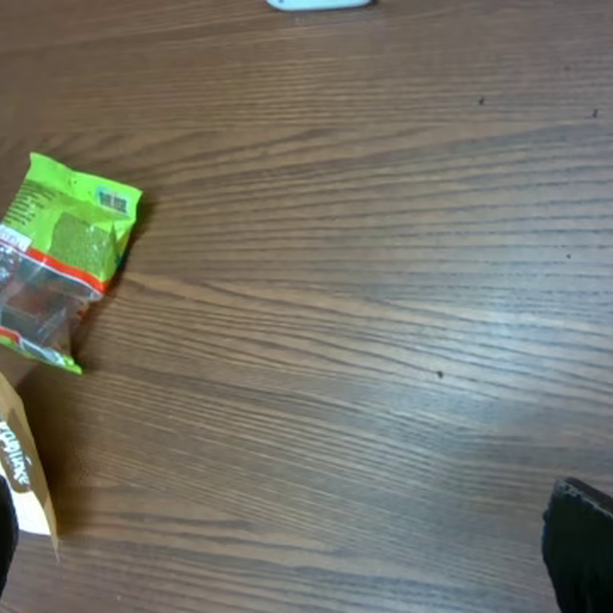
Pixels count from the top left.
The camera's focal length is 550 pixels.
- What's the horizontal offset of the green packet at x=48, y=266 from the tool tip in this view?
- 0.185 m left.
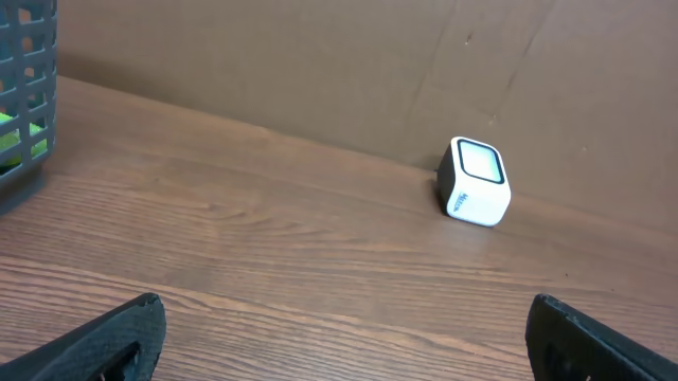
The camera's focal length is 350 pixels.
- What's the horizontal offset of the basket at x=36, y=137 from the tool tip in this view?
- 0.266 m left.
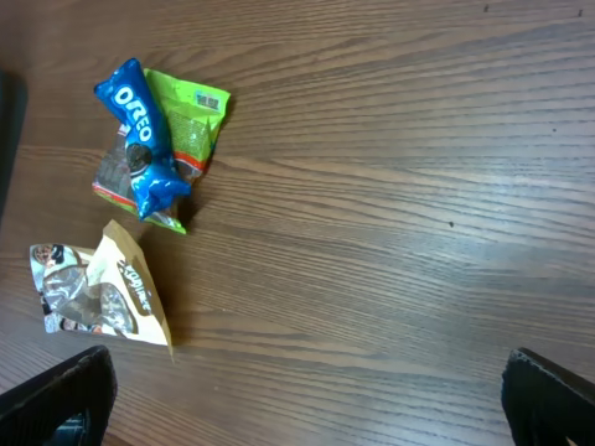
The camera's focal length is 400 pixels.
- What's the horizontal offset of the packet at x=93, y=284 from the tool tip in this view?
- 0.228 m left.
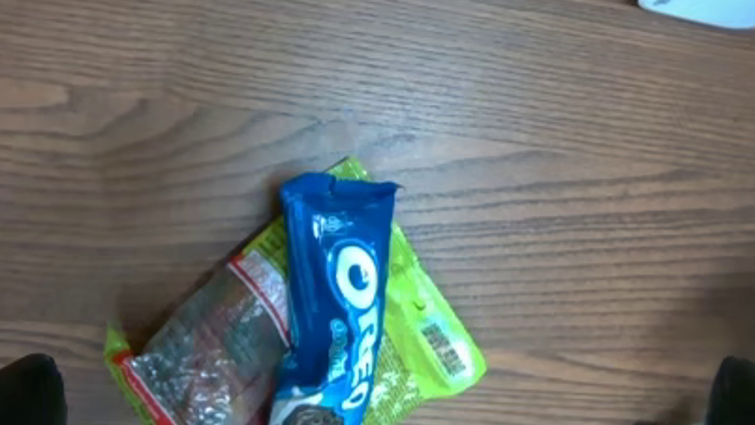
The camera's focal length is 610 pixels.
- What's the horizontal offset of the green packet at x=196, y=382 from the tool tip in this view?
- 0.087 m left.
